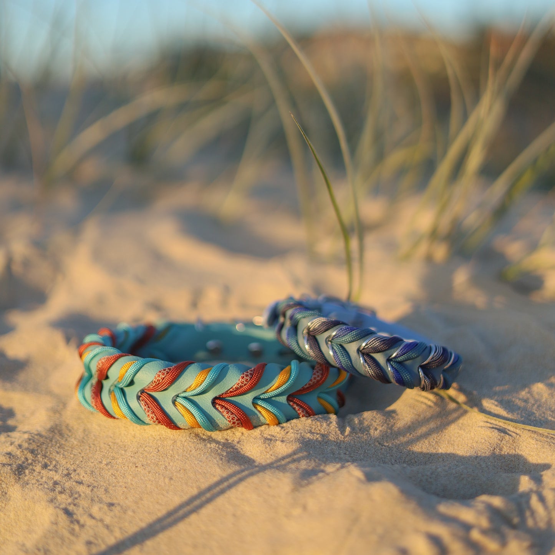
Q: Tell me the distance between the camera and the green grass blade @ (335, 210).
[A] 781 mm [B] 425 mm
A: [B]
